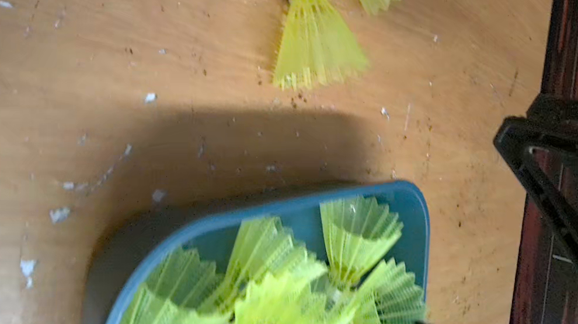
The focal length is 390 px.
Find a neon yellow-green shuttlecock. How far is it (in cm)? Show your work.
Location: (361, 226)
Endpoints: (326, 247), (400, 236)
Size in the image = √((400 − 326)² + (247 − 236)²) = 75 px
Physical size ≈ 5.6 cm
Distance = focal length × physical size ÷ size in the image = 390 × 5.6 ÷ 75 = 29.1 cm
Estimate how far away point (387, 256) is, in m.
0.314
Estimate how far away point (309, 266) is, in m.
0.242
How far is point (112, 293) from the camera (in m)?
0.158
